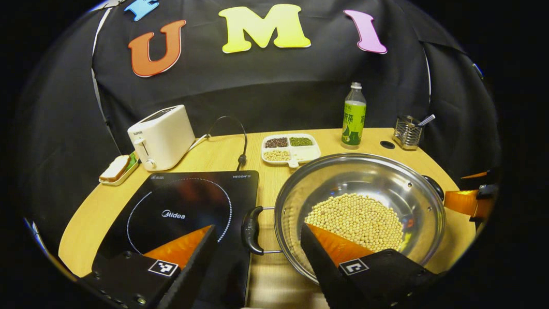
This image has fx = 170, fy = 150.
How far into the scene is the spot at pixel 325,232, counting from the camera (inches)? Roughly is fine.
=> 5
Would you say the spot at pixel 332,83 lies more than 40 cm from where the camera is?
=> yep
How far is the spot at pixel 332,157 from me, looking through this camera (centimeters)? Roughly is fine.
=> 28
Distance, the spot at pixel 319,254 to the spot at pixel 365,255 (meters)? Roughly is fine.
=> 0.03
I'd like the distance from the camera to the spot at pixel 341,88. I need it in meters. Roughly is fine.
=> 0.58
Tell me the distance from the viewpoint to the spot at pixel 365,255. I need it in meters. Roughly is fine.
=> 0.08
